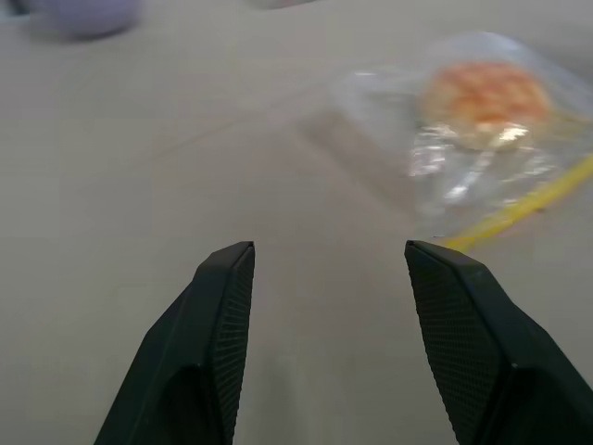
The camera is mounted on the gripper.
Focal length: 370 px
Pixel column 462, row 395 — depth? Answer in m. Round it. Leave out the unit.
0.07
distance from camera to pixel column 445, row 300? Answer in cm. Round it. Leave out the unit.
8
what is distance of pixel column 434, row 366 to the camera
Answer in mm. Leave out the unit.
83
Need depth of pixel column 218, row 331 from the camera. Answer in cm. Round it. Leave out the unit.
6
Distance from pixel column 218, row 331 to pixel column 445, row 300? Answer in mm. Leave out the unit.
47
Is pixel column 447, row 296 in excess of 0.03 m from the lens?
Yes.
